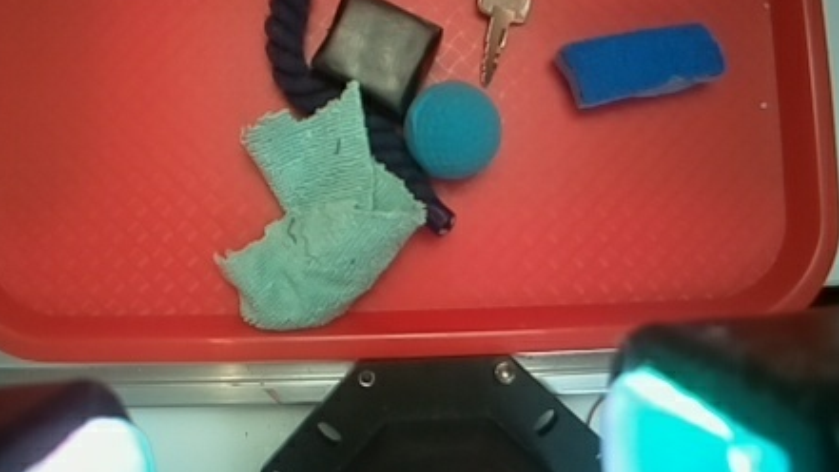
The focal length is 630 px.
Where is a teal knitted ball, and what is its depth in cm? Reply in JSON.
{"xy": [455, 132], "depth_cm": 25.8}
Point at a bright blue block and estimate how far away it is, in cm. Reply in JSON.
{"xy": [640, 61], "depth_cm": 27.6}
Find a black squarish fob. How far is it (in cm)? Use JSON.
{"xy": [373, 46], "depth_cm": 26.7}
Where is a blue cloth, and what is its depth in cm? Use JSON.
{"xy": [312, 233], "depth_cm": 26.1}
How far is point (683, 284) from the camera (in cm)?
29.1
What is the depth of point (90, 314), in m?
0.281
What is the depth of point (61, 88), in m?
0.286
